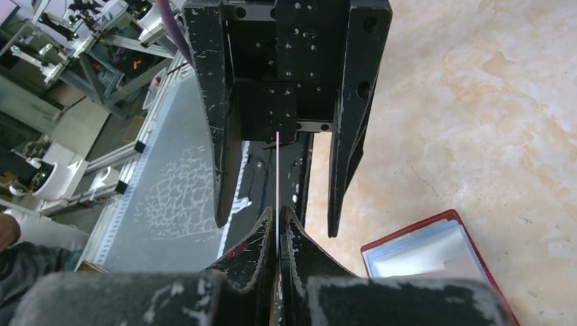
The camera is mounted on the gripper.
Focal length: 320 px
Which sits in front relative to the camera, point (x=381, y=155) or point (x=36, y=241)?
Point (x=381, y=155)
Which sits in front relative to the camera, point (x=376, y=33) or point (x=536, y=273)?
Point (x=376, y=33)
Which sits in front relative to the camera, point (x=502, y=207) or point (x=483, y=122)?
Point (x=502, y=207)
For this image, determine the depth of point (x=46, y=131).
About 515.3 cm
